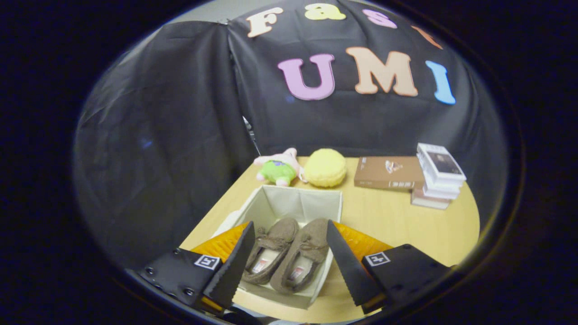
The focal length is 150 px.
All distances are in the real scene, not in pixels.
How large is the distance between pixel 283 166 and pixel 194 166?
0.40m

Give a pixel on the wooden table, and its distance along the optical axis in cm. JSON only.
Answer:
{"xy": [406, 225], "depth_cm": 30.2}

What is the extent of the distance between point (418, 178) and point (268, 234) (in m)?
0.52

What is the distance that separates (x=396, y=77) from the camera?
1.493 feet

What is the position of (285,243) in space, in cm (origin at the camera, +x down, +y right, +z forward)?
(20.2, -1.7, 30.5)

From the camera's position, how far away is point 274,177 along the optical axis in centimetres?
55.5

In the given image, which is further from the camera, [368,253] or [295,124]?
[295,124]

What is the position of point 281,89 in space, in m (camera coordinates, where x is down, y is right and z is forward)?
(-0.525, -0.065, 0.747)

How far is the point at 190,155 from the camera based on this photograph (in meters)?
0.53

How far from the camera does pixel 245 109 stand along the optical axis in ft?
2.76

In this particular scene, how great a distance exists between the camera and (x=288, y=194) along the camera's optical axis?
0.34 m

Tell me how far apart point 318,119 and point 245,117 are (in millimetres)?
460

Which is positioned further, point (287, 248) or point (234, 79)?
point (234, 79)

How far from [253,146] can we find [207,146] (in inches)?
15.35

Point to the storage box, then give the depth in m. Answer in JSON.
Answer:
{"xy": [295, 203], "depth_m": 0.350}

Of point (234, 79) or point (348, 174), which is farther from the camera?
point (234, 79)

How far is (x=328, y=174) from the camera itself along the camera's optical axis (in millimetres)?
480

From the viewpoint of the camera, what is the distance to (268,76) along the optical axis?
708 millimetres

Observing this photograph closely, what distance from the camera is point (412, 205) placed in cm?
35.3
